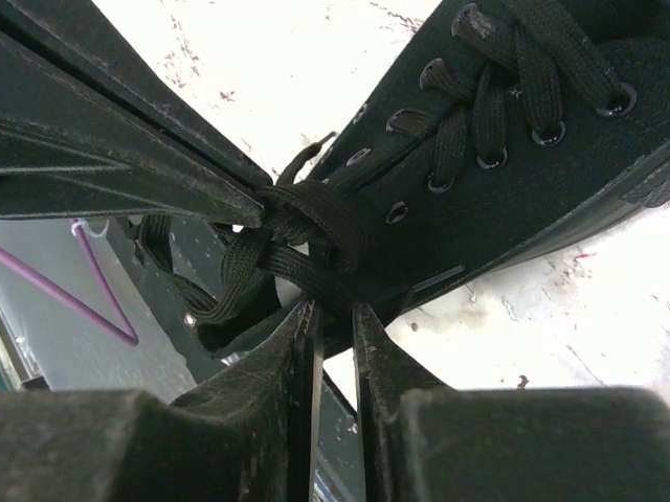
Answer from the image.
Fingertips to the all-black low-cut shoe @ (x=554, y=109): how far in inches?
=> 3.4
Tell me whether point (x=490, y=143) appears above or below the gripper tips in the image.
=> above
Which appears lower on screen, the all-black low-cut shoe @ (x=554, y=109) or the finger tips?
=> the finger tips
